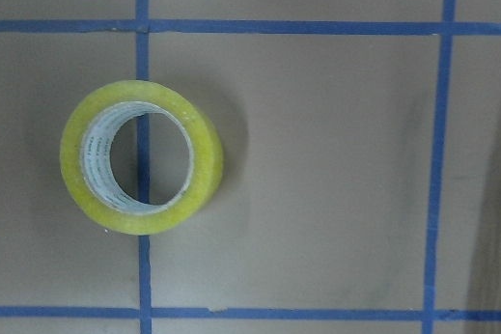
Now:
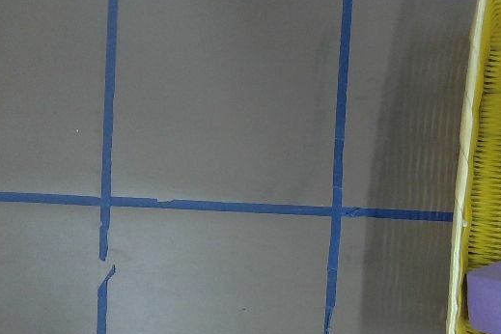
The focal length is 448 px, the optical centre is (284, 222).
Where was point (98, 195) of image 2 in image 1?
[136, 306]
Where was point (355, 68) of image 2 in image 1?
[453, 139]
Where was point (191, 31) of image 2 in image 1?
[242, 99]
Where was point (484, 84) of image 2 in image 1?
out of view
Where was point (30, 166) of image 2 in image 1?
[49, 274]
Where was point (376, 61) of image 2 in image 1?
[480, 130]
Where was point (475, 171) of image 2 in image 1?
out of view
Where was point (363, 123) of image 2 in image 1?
[462, 208]
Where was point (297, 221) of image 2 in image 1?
[380, 328]
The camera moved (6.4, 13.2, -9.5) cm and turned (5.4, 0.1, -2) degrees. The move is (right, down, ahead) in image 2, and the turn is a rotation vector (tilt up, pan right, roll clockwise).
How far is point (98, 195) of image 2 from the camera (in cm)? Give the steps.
In image 1: (136, 306)
Lens distortion: small
Corrected for the turn = (136, 306) rotated by (-5.4, -0.1, 2) degrees = (128, 345)
Parallax in y = 345 − 195 = 150 px
Pixels from centre = 345 − 222 = 123 px
Depth = (focal length × move down − pixels from centre × move ahead) ÷ parallax = (448 × 13.2 − 123 × (-9.5)) ÷ 150 = (5913.6 − (-1168.5)) ÷ 150 = 7082.1 ÷ 150 = 47.2 cm
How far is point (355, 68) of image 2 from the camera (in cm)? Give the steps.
In image 1: (453, 139)
Lens distortion: small
Corrected for the turn = (453, 139) rotated by (-5.4, -0.1, 2) degrees = (452, 188)
Parallax in y = 188 − 68 = 120 px
Pixels from centre = 188 − 222 = -34 px
Depth = (focal length × move down − pixels from centre × move ahead) ÷ parallax = (448 × 13.2 − (-34) × (-9.5)) ÷ 120 = (5913.6 − 323) ÷ 120 = 5590.6 ÷ 120 = 46.6 cm
